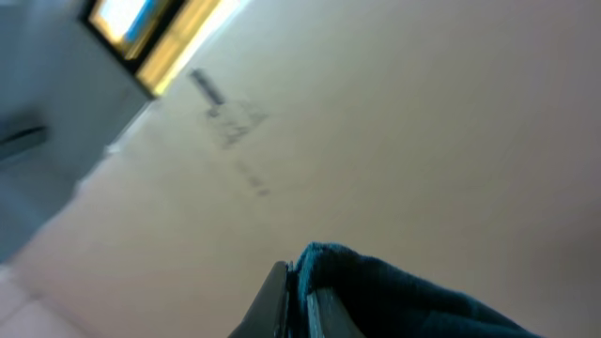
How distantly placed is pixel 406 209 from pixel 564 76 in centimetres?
23.8

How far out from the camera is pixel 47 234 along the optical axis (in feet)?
2.571

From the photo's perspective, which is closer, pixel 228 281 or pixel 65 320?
pixel 228 281

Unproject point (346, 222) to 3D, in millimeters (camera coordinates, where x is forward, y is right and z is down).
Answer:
(484, 78, 88)

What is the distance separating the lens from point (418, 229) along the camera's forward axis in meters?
0.449

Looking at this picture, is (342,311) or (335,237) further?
(335,237)

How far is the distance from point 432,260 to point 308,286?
0.450 m

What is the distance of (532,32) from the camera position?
32.7 cm

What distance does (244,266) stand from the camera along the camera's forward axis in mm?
594

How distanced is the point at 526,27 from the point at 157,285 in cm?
81.5

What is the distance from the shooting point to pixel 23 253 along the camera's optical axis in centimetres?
86.0

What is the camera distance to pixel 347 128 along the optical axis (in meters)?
0.427

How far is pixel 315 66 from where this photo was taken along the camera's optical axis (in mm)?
413

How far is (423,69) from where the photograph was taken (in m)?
0.372

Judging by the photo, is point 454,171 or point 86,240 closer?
point 454,171

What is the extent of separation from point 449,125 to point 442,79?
0.190 feet

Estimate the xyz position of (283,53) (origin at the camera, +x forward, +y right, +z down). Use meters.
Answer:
(0.422, -0.020, -0.158)

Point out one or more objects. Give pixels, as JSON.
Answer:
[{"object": "dark T-shirt", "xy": [404, 300]}]
